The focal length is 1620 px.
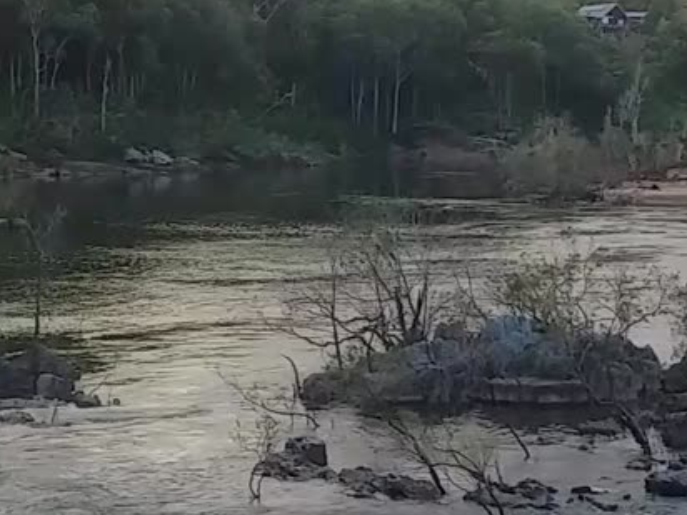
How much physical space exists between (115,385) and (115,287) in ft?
52.4

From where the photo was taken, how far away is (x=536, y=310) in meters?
32.1

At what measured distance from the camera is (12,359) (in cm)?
3411

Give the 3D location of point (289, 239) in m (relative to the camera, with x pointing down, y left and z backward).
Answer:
(-0.68, 2.00, -63.82)

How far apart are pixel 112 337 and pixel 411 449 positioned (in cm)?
1446

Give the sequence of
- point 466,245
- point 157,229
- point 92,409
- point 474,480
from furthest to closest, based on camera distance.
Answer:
point 157,229, point 466,245, point 92,409, point 474,480

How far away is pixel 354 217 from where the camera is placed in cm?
6051

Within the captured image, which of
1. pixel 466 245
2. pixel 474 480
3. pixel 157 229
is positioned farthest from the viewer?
pixel 157 229

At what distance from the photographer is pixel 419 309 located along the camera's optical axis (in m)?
33.0

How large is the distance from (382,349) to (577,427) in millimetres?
7012

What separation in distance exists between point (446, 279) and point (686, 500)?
866 inches

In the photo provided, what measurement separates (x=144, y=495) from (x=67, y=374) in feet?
30.6

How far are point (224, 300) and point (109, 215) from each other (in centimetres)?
3018

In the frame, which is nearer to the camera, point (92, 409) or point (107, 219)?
point (92, 409)

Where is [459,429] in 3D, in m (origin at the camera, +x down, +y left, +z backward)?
(3.05, -2.04, -28.80)

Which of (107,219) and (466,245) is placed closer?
(466,245)

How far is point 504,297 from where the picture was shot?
3346cm

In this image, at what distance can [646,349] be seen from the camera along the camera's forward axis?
31.5m

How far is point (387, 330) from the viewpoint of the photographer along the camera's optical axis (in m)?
33.4

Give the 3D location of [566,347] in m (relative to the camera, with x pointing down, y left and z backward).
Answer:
(1.71, -4.23, -30.86)

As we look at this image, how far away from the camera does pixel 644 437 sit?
26203 millimetres

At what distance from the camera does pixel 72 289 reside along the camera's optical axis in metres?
49.0

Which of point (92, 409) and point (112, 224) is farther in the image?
point (112, 224)
